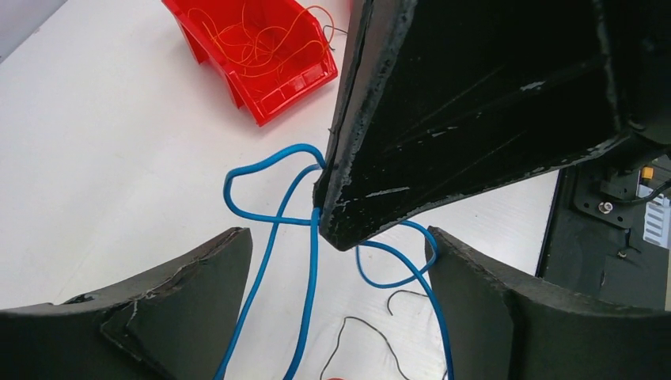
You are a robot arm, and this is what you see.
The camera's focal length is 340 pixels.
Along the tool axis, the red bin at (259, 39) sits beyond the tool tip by 0.363 m.
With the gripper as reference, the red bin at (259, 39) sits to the left.
